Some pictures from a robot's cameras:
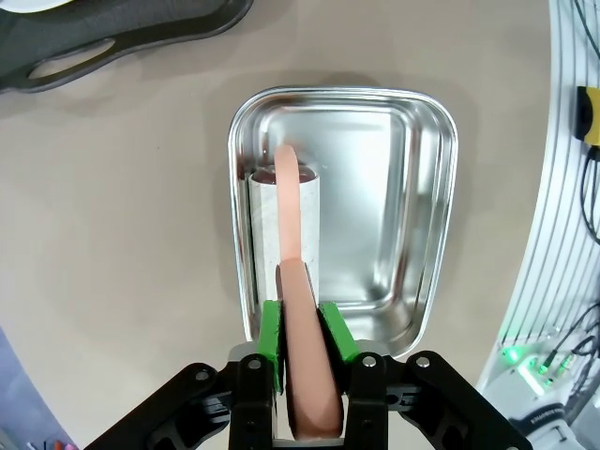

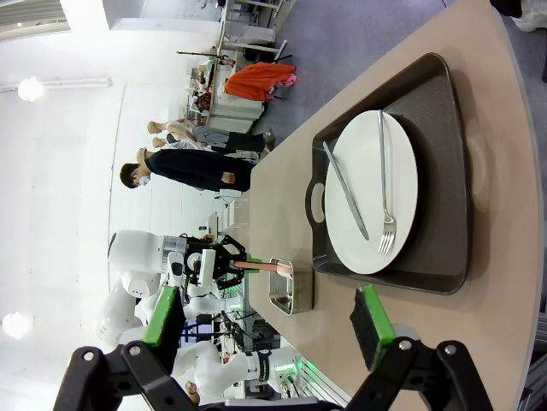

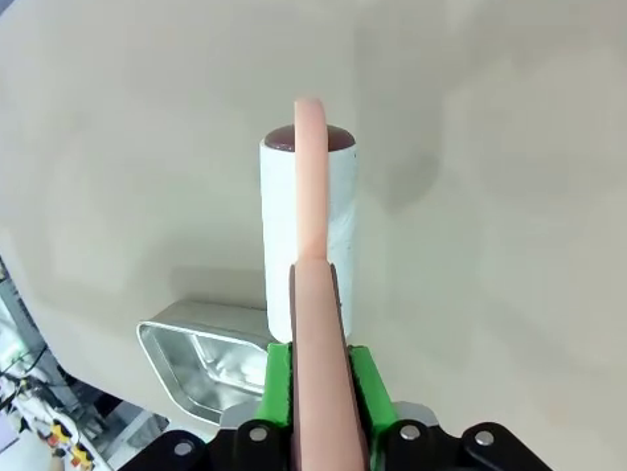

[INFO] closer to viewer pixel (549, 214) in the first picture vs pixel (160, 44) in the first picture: pixel (160, 44) in the first picture
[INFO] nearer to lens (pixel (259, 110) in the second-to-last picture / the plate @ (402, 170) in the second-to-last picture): the plate @ (402, 170) in the second-to-last picture
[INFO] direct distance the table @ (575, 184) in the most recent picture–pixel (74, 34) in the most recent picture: 0.422 m
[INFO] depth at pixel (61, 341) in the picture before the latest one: 3.738 m
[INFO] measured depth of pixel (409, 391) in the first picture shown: 0.099 m
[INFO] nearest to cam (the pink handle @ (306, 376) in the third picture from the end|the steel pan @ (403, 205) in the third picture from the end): the pink handle
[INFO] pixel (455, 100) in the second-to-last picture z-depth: 0.298 m
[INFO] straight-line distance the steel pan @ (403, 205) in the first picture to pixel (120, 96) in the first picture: 0.223 m
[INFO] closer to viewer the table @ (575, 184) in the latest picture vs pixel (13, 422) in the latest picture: the table @ (575, 184) in the latest picture
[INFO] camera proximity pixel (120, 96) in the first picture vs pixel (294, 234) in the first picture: pixel (294, 234) in the first picture
